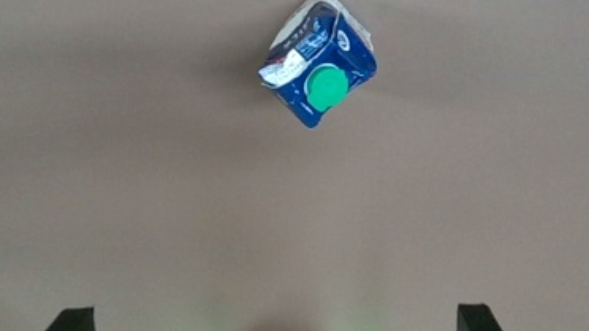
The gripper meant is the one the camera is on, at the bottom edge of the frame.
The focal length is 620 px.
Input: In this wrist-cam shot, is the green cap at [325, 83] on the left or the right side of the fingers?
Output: Relative to the end effector, the green cap at [325, 83] falls on the right.
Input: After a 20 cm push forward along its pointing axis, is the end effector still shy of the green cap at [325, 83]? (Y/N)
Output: Y
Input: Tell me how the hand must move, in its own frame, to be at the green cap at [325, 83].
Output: The TCP reaches the green cap at [325, 83] after a tool-frame translation of 2.0 cm right, 3.0 cm up and 32.6 cm forward.
